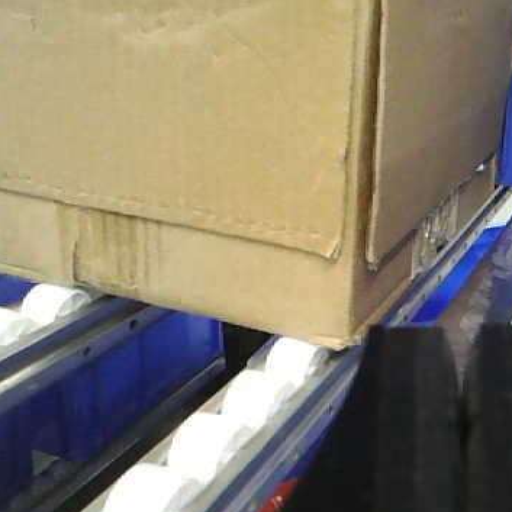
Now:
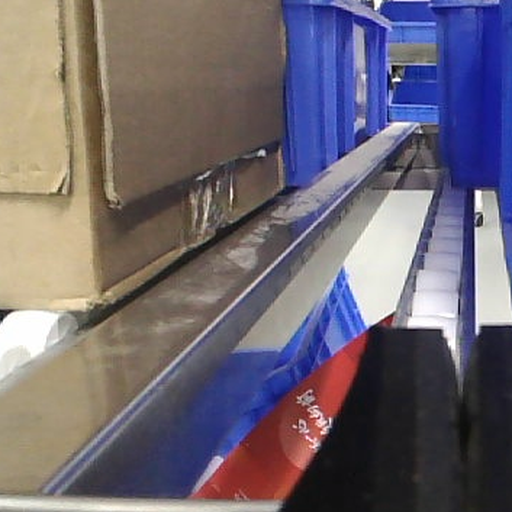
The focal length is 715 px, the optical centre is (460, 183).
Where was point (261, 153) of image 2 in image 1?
[480, 167]
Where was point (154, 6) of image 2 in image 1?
[420, 75]
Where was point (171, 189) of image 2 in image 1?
[411, 232]
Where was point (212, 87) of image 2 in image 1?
[452, 126]
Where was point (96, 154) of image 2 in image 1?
[362, 222]
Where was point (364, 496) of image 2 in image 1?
on the gripper
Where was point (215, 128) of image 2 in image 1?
[449, 162]
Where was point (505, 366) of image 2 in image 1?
on the gripper
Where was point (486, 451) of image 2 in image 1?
on the gripper
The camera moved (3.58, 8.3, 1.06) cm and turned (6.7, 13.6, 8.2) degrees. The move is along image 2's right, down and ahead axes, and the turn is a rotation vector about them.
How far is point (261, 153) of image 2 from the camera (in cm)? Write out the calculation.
Same point in image 1: (480, 167)
Lens distortion: small
With the camera's turn undone = (480, 167) rotated by (-6.7, -13.6, -8.2) degrees = (312, 261)
Shift in y = 261 - 153 = 108 px
Pixels from centre = 261 - 183 = 78 px
Depth = (focal length * move down - pixels from centre * move ahead) / shift = (715 * 8.3 - 78 * 1.06) / 108 = (5934.5 - 82.68) / 108 = 5851.82 / 108 = 54.2 cm
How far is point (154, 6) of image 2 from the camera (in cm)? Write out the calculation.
Same point in image 1: (420, 75)
Lens distortion: small
With the camera's turn undone = (420, 75) rotated by (-6.7, -13.6, -8.2) degrees = (236, 176)
Shift in y = 176 - 6 = 170 px
Pixels from centre = 176 - 183 = -7 px
Depth = (focal length * move down - pixels from centre * move ahead) / shift = (715 * 8.3 - (-7) * 1.06) / 170 = (5934.5 - (-7.42)) / 170 = 5941.92 / 170 = 35.0 cm
